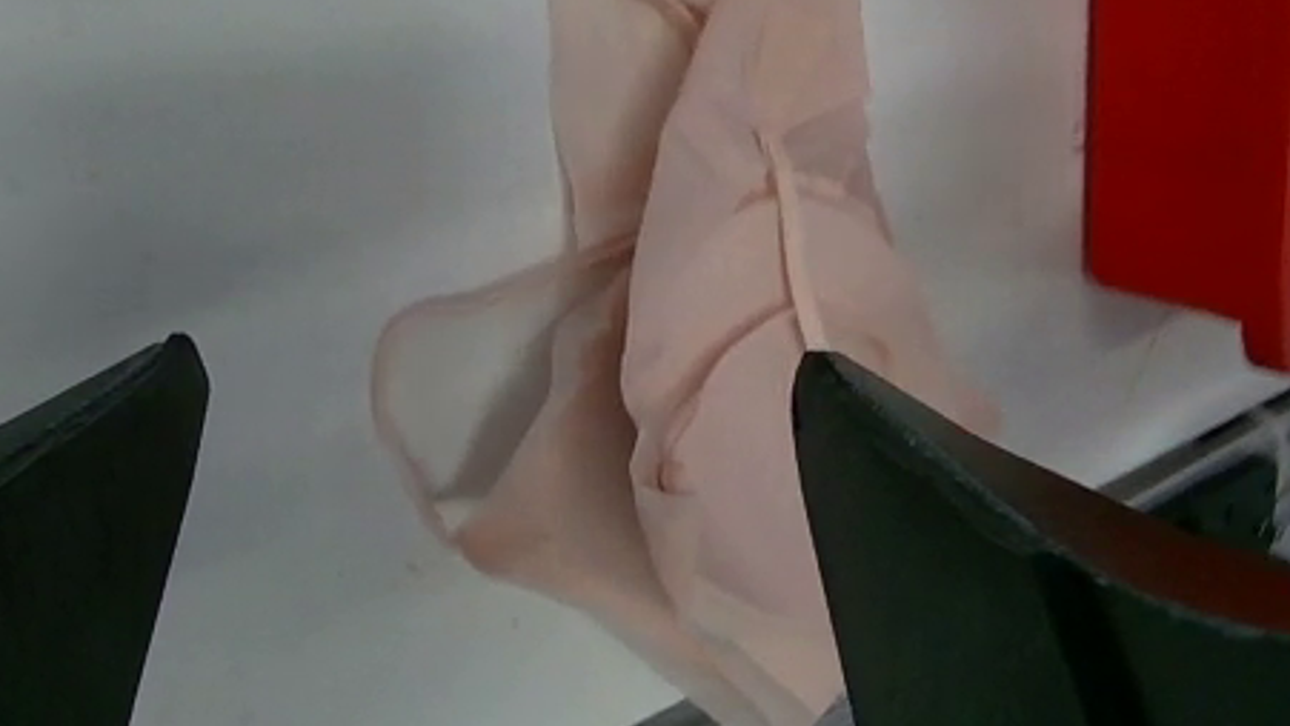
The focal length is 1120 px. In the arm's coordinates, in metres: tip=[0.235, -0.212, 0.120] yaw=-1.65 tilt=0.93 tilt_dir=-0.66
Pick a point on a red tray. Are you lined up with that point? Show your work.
Red tray: pixel (1271, 187)
Spot straight below the gripper: (211, 254)
Offset right in the image ≈ 0.314 m
Offset up in the image ≈ 0.006 m
Image right, in the arm's axes = (cos(yaw), sin(yaw)) = (cos(-1.65), sin(-1.65)) = (-0.079, -0.997)
Image up, in the arm's axes = (-sin(yaw), cos(yaw)) = (0.997, -0.079)
Move = offset right · image right + offset up · image up = 0.314 · (-0.079, -0.997) + 0.006 · (0.997, -0.079) = (-0.019, -0.314) m
New position = tip + move = (0.235, -0.212) + (-0.019, -0.314) = (0.216, -0.526) m
Length of the move = √((-0.019)² + (-0.314)²) = 0.315 m
Lined up (within 0.02 m)? 0.315 ≥ 0.02, so no
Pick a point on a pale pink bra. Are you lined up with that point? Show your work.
Pale pink bra: pixel (584, 413)
Spot straight below the gripper: (211, 254)
Offset right in the image ≈ 0.097 m
Offset up in the image ≈ -0.049 m
Image right, in the arm's axes = (cos(yaw), sin(yaw)) = (cos(-1.65), sin(-1.65)) = (-0.079, -0.997)
Image up, in the arm's axes = (-sin(yaw), cos(yaw)) = (0.997, -0.079)
Move = offset right · image right + offset up · image up = 0.097 · (-0.079, -0.997) + (-0.049) · (0.997, -0.079) = (-0.057, -0.093) m
New position = tip + move = (0.235, -0.212) + (-0.057, -0.093) = (0.178, -0.305) m
Length of the move = √((-0.057)² + (-0.093)²) = 0.109 m
Lined up (within 0.02 m)? 0.109 ≥ 0.02, so no
